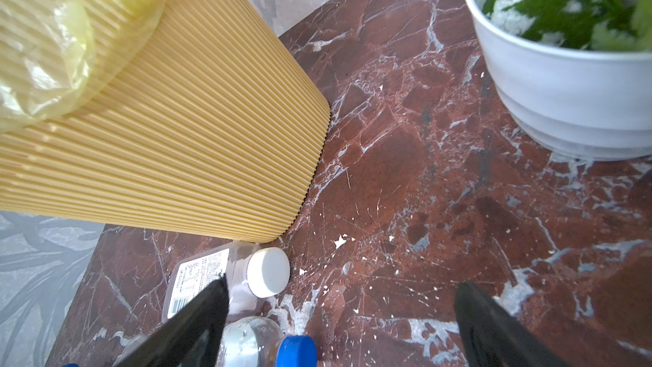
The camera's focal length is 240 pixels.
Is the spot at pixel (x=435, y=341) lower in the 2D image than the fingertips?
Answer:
Yes
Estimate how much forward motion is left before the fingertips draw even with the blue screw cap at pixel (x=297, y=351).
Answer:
1.5 inches
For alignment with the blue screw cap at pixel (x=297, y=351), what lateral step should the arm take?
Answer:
Left: 1.1 inches
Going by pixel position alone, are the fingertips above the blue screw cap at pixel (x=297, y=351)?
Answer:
Yes
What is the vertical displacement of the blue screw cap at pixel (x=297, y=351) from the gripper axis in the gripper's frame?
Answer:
Down: 4.6 inches
